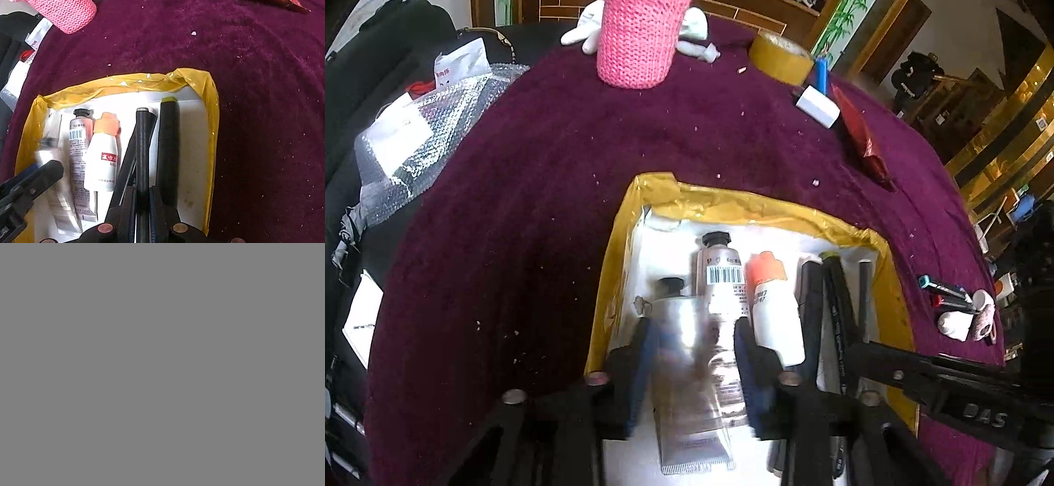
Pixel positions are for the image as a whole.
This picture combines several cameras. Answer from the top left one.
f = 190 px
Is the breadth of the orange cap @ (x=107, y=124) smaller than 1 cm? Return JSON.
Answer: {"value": false}
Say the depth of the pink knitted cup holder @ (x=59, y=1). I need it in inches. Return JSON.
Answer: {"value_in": 8.1}
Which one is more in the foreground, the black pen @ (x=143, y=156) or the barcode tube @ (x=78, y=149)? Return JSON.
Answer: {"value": "black pen"}
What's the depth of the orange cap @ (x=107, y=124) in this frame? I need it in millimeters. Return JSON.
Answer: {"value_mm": 164}
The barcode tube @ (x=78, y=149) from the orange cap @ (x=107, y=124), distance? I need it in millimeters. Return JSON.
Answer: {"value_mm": 40}
